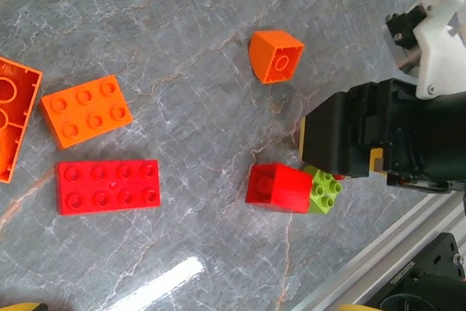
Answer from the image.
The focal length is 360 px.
**For someone facing the camera, would it be right to tell them the flat red two-by-four brick at 108,187 is on their left compared to the stubby red brick at 280,187?
(A) no
(B) yes**
A

**If the picture loses rows of pixels from its bottom, does the orange two-by-three brick at 86,109 outlast the stubby red brick at 280,187?
(A) yes
(B) no**
A

**Which of the stubby lime brick at 322,191 or the flat red two-by-four brick at 108,187 would come nearer the other if slid rightward in the camera's view?
(A) the stubby lime brick
(B) the flat red two-by-four brick**
B

**With y growing downward, would a filter keeping objects whose y is smaller than the y of the orange two-by-three brick at 86,109 keep the flat red two-by-four brick at 108,187?
(A) no
(B) yes**
A

**If this photo were flipped left to right, would the stubby red brick at 280,187 appear to the left or right of the orange two-by-three brick at 86,109?
(A) left
(B) right**
A

